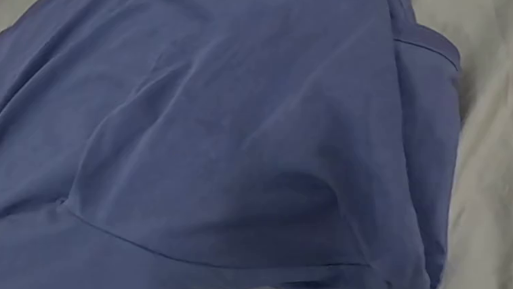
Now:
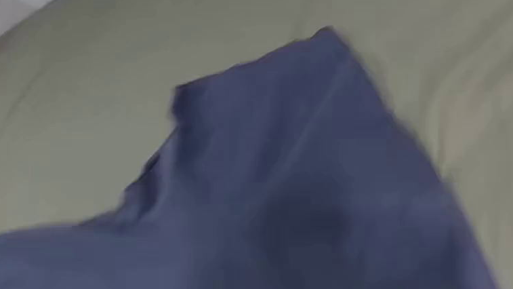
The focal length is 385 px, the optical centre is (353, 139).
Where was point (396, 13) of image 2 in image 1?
out of view
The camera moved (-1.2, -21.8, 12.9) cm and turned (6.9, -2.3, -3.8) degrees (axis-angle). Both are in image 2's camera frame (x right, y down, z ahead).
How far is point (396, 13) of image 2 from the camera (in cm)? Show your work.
In image 1: out of view, so can't triangulate
Estimated depth ≈ 34.2 cm
